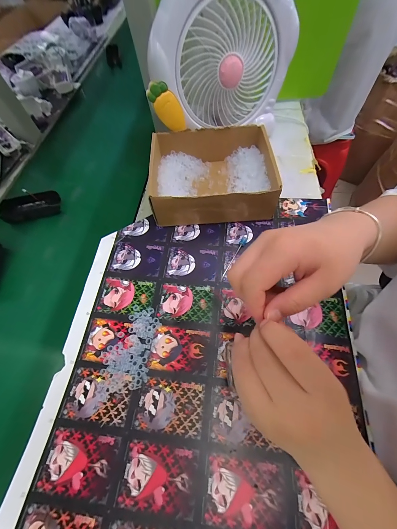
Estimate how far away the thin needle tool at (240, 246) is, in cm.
37.0
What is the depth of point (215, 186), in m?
0.376
